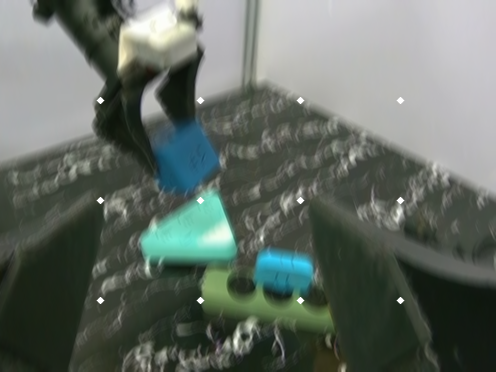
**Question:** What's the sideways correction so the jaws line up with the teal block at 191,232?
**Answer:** Estimate: 22 mm to the left.

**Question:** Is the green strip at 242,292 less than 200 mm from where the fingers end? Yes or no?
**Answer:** no

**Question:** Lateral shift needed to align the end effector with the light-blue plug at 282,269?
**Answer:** 85 mm to the right, more or less.

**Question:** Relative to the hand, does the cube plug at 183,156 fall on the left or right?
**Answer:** Left, judging by the image.

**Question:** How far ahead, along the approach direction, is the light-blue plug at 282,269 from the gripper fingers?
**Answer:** About 80 mm along the axis.

